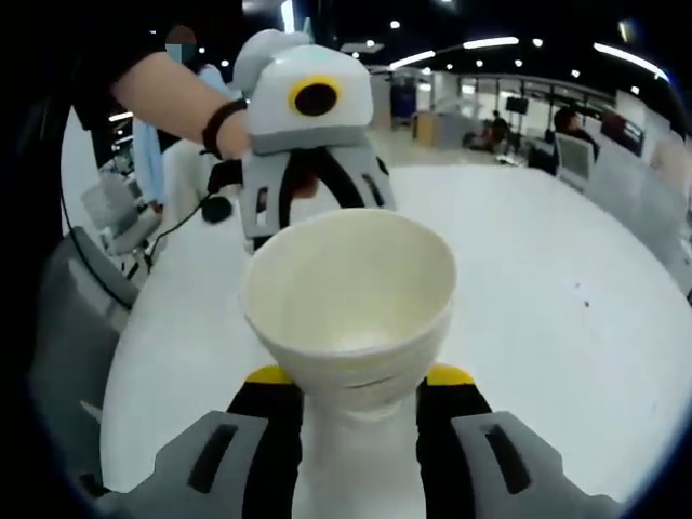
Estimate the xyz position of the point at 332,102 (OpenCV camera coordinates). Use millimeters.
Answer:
(-13, -86, 100)

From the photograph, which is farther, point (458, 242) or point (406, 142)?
point (406, 142)

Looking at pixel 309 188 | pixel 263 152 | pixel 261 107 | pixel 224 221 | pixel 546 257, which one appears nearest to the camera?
pixel 261 107

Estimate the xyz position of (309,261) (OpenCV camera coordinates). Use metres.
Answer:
(-0.021, -0.001, 0.099)

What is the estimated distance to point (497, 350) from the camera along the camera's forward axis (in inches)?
6.18

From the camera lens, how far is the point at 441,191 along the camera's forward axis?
0.415 metres

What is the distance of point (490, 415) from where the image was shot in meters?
0.057

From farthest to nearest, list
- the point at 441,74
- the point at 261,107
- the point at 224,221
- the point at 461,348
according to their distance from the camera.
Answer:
the point at 441,74 → the point at 224,221 → the point at 461,348 → the point at 261,107

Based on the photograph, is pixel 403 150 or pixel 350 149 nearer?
pixel 350 149

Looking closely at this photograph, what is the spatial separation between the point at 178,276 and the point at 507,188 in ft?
2.225

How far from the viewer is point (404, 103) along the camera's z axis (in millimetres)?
4394

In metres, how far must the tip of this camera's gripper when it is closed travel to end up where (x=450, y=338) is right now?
0.080

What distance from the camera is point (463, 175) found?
504 mm

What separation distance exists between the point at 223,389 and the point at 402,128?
586.4 centimetres

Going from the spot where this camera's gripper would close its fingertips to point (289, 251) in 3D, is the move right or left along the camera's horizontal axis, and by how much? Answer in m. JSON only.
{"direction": "left", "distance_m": 0.039}

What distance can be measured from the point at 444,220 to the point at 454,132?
4.997 m

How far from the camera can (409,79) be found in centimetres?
398.0

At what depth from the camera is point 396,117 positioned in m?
4.687

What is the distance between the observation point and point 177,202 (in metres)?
0.721

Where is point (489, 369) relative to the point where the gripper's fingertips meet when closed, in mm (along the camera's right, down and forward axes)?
(92, 28, 18)

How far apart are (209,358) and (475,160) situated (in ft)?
15.290

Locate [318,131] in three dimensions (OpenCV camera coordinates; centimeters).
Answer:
(-2.3, -7.8, 11.9)

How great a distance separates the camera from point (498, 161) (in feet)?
12.053

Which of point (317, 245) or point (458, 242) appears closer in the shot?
point (317, 245)

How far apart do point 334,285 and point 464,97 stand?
5711mm

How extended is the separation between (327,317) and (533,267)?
0.890ft

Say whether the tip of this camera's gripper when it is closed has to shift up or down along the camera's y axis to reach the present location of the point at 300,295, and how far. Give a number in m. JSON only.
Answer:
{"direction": "up", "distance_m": 0.041}
